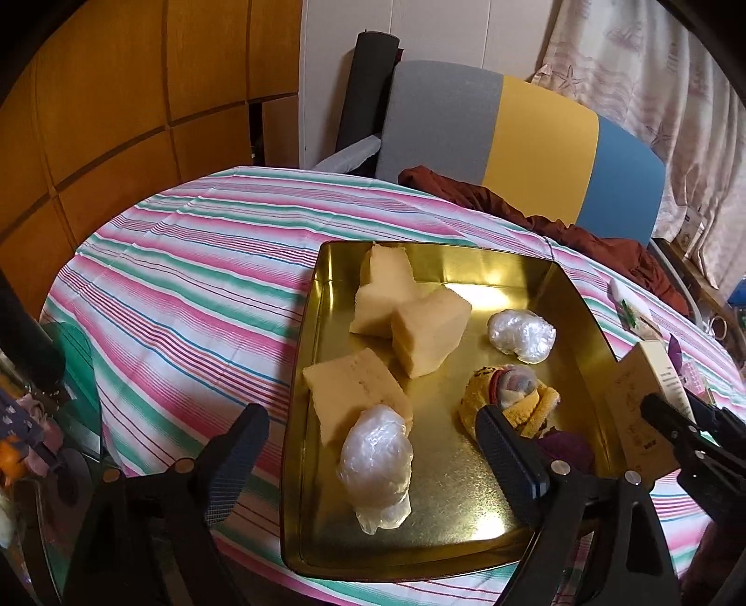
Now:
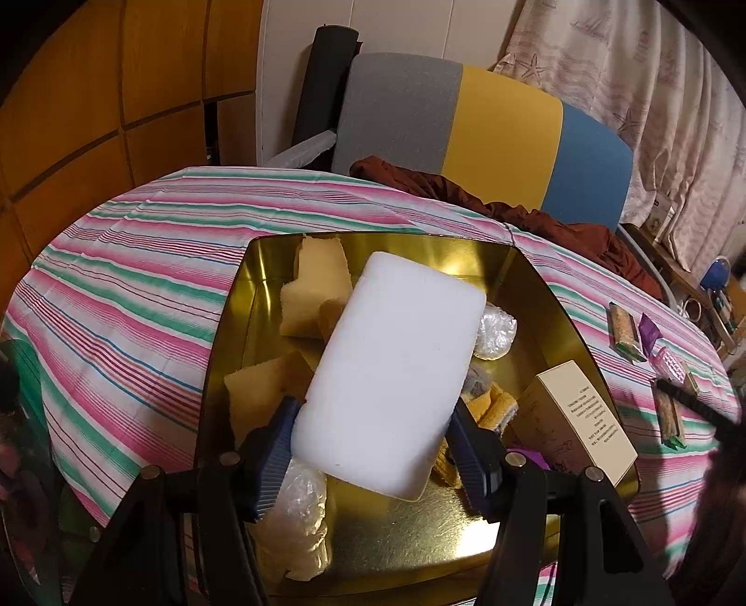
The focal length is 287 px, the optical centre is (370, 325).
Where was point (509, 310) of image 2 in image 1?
[549, 320]
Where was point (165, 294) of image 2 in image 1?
[229, 288]
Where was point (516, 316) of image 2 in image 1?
[555, 326]
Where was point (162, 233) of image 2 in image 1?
[218, 229]
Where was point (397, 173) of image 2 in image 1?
[444, 184]
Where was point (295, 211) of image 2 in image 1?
[351, 217]
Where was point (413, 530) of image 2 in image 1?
[463, 508]
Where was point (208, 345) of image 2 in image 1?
[278, 338]
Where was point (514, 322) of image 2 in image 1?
[554, 331]
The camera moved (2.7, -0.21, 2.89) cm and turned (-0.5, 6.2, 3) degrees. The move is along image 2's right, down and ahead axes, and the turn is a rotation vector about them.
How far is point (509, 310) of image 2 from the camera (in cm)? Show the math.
Same point in image 1: (549, 320)
Lens distortion: too large to triangulate
Depth ≈ 28.8 cm
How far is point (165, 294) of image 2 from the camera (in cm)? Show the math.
Same point in image 1: (229, 288)
Lens distortion: too large to triangulate
Depth ≈ 25.2 cm
